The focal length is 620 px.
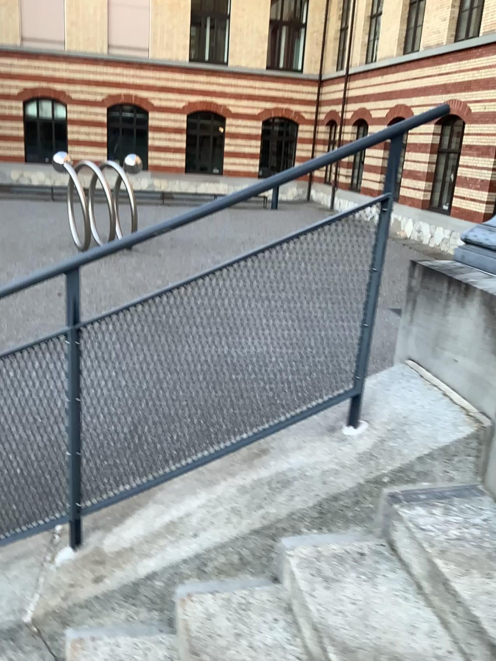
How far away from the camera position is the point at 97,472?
2.06m

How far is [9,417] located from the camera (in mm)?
1965

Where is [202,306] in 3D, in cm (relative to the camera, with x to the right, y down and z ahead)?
(-14, -7, 194)

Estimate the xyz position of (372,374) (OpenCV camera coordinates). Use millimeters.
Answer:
(476, 167, 2391)

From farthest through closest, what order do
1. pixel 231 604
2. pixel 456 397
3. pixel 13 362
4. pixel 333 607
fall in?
1. pixel 456 397
2. pixel 13 362
3. pixel 231 604
4. pixel 333 607

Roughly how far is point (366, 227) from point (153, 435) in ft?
3.11

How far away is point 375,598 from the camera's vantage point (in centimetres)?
166

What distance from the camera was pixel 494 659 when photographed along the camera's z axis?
1412 millimetres

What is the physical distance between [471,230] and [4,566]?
6.76 feet

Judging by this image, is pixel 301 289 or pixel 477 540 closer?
pixel 477 540

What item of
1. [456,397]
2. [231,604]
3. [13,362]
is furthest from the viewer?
[456,397]

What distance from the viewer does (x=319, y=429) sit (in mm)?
2292

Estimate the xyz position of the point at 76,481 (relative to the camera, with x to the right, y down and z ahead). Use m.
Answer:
(-0.56, 0.49, 2.03)

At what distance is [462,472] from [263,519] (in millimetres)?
641

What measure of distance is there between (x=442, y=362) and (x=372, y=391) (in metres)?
0.27

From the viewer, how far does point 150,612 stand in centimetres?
187

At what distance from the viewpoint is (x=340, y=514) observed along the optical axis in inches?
75.3

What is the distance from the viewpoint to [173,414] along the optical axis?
2017 millimetres

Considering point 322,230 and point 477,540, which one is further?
point 322,230

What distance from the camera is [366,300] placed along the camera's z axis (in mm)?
2033

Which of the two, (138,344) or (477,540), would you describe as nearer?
(477,540)

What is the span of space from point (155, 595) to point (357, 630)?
2.08 feet

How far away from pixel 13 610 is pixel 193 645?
2.26ft
